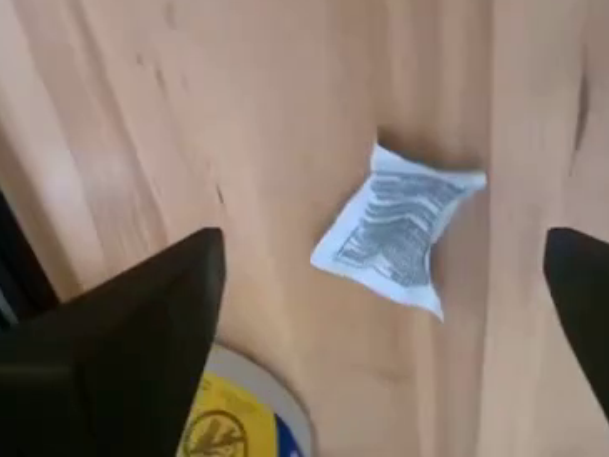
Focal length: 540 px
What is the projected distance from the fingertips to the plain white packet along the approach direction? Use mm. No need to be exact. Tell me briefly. Roughly 54 millimetres ahead of the tips.
